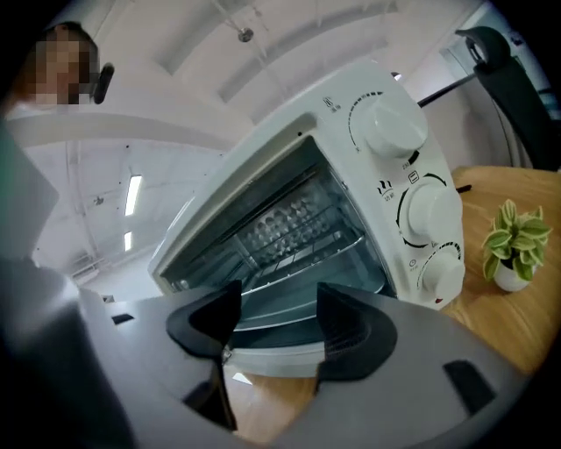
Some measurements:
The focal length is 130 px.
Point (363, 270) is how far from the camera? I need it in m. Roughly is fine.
0.15 m
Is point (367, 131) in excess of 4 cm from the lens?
yes
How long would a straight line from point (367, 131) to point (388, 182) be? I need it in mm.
34 mm
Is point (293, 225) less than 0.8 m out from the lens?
yes
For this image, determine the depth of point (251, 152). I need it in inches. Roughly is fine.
3 in
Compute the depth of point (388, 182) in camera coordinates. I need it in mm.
66 mm
